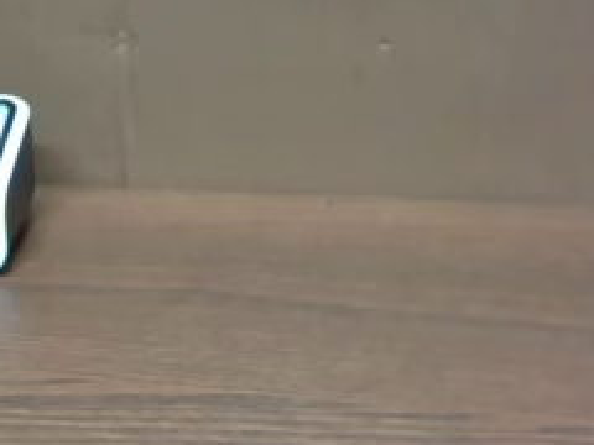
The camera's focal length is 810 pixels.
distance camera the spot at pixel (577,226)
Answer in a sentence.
From the viewpoint of this photo, the spot at pixel (577,226) is 60.7cm away.

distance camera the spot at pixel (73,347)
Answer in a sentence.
From the viewpoint of this photo, the spot at pixel (73,347) is 43.9cm away.

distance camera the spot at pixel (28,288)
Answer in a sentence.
From the viewpoint of this photo, the spot at pixel (28,288) is 49.7cm away.

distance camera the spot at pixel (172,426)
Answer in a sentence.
From the viewpoint of this photo, the spot at pixel (172,426) is 38.5cm away.

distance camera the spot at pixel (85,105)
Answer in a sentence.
From the viewpoint of this photo, the spot at pixel (85,105) is 62.0cm away.

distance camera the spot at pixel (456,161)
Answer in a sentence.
From the viewpoint of this photo, the spot at pixel (456,161) is 62.7cm away.

